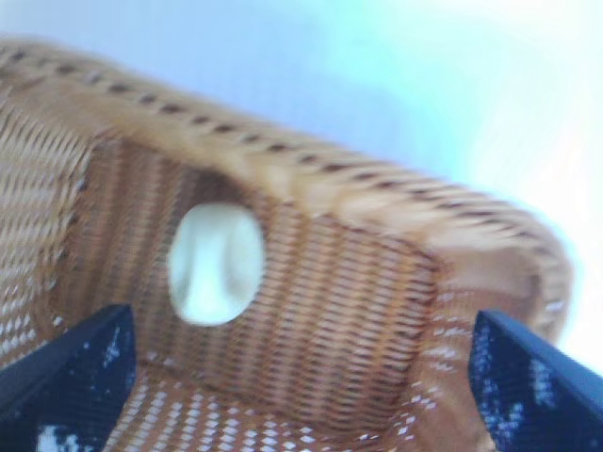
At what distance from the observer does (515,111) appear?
0.905 feet

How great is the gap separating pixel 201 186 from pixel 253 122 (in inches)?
3.59

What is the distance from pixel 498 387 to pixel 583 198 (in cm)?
21.4

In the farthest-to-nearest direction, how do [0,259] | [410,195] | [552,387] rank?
[0,259] > [410,195] > [552,387]

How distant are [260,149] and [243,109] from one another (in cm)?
8.8

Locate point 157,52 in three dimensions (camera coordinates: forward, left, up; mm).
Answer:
(275, 83, 93)

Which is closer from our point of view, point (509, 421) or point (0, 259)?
point (509, 421)

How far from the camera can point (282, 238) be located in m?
0.278

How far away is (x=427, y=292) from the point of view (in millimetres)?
280

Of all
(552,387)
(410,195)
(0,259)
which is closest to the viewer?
(552,387)

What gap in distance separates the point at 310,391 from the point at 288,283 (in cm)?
6.5

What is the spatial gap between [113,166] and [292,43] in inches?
4.86

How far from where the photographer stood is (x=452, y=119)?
10.87 inches

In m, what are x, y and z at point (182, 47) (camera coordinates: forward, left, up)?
(0.275, 0.069, 0.095)

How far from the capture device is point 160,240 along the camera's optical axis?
0.922 ft

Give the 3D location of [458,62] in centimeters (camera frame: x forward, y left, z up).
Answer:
(27.4, -8.7, 8.6)

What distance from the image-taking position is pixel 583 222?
281mm

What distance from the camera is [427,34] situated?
27.3cm

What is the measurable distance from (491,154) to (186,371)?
21.8cm

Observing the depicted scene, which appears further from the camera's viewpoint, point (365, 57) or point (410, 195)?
point (365, 57)

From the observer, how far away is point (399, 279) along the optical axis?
0.278m

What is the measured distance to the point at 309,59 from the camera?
274 millimetres

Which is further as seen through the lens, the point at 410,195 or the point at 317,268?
the point at 317,268
